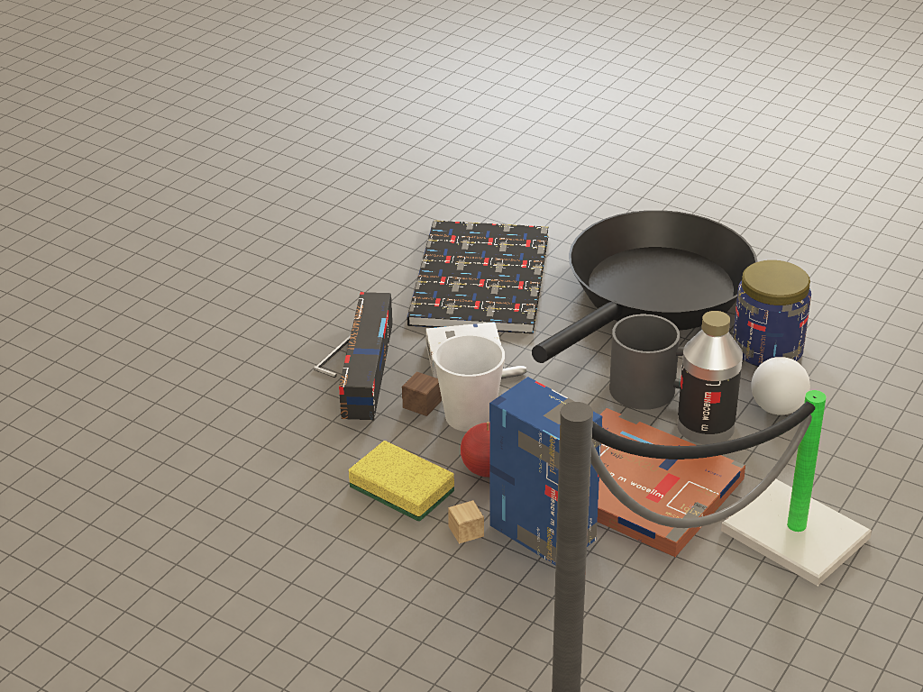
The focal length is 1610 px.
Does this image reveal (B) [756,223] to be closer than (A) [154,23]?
Yes

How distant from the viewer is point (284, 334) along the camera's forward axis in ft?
6.590

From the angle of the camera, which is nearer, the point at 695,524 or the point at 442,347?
the point at 695,524

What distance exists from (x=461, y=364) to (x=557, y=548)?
1.795 feet

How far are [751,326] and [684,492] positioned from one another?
27.8 centimetres

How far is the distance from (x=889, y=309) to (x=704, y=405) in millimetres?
381

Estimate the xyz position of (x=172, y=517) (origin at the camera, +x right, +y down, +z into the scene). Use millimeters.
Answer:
(-311, 185, 1735)

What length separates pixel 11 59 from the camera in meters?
2.653

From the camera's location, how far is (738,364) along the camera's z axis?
177.4 centimetres

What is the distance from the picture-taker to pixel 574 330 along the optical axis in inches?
74.89

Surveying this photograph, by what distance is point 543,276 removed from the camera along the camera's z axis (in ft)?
6.920

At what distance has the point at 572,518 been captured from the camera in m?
1.314

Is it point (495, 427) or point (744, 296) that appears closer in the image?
point (495, 427)

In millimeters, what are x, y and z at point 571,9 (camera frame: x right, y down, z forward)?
(191, -581, 2786)

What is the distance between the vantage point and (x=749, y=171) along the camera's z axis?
2.324 metres

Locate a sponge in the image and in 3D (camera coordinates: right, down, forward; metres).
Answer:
(401,480), at (-0.065, 0.145, 1.741)

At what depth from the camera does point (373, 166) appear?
92.52 inches

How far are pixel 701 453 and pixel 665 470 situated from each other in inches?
12.37
